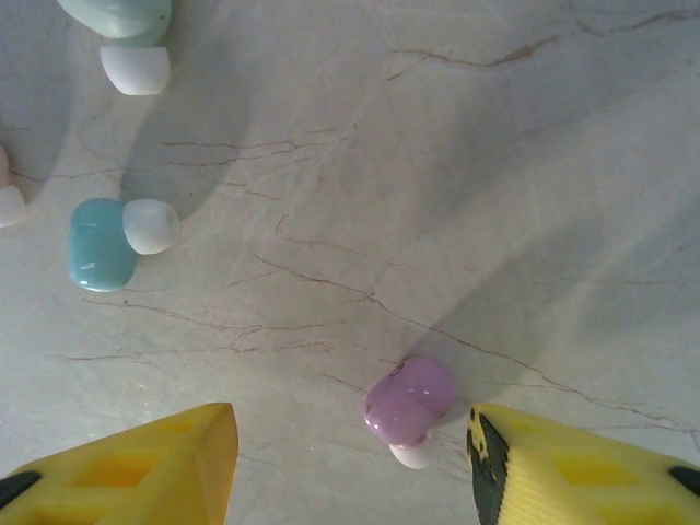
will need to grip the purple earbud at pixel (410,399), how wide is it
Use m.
Around 0.021 meters
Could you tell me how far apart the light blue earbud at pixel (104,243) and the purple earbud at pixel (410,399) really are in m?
Around 0.075 meters
